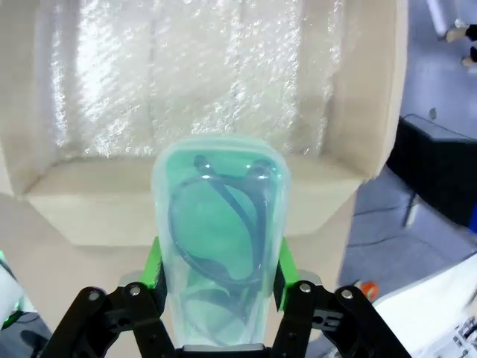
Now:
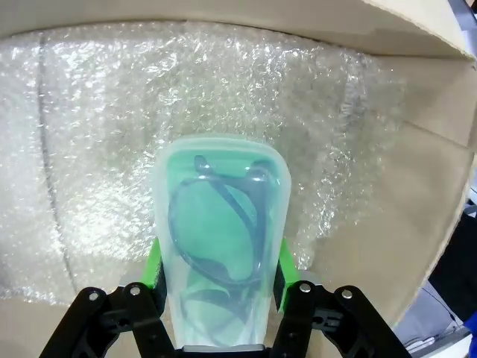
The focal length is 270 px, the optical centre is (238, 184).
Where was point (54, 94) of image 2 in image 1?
out of view
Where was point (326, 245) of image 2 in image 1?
[338, 76]
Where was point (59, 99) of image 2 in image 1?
out of view
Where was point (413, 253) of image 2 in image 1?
[385, 40]
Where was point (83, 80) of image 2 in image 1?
out of view
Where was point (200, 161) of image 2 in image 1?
moved
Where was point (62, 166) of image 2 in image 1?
[167, 26]
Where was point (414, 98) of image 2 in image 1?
out of view
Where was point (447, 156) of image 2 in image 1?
out of view
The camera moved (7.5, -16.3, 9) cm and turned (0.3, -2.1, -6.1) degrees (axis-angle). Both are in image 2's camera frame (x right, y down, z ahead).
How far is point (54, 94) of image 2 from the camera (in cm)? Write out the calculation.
Match in image 1: out of view, so can't triangulate
Depth by eye ≈ 14.1 cm
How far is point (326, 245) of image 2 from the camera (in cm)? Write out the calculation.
Match in image 1: (338, 76)
Lens distortion: too large to triangulate
Depth by eye ≈ 20.0 cm
